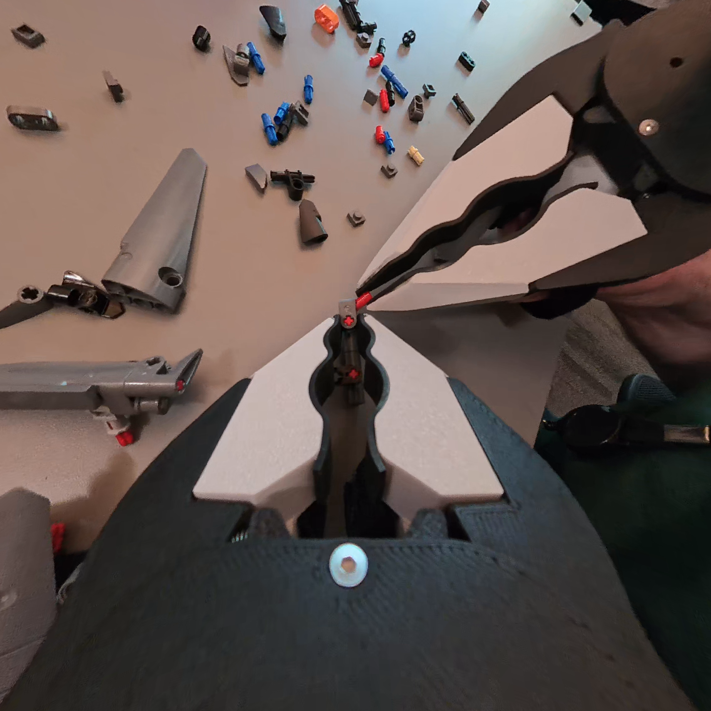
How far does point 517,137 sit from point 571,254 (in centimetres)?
5.1

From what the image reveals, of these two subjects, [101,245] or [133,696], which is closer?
[133,696]

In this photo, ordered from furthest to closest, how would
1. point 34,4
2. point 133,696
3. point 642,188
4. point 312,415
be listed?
point 34,4
point 642,188
point 312,415
point 133,696

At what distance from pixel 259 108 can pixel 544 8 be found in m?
0.39

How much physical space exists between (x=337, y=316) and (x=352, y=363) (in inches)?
0.96

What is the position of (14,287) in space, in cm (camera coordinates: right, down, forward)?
(-12.8, -2.6, 11.4)

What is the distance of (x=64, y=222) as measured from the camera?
0.410 feet

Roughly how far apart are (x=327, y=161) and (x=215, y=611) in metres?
0.20

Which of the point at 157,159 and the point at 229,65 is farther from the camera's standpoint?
the point at 229,65

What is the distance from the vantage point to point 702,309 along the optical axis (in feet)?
0.57

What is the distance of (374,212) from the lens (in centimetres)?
18.6

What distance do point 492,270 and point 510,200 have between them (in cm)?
3.7

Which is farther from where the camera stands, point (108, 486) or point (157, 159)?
point (157, 159)

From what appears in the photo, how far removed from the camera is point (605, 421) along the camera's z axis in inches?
6.98

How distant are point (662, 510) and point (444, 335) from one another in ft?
0.40

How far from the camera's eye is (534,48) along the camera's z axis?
1.012 feet

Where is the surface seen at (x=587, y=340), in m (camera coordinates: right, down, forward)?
(1.037, -0.070, 1.407)

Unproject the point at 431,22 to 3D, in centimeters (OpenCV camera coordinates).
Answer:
(6.3, -27.7, 25.4)

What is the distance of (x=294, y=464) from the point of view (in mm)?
69

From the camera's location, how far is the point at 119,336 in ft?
0.40

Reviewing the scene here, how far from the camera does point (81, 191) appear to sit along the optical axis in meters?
0.13

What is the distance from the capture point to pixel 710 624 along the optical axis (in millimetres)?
107

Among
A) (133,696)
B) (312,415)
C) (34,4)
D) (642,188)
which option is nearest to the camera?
(133,696)
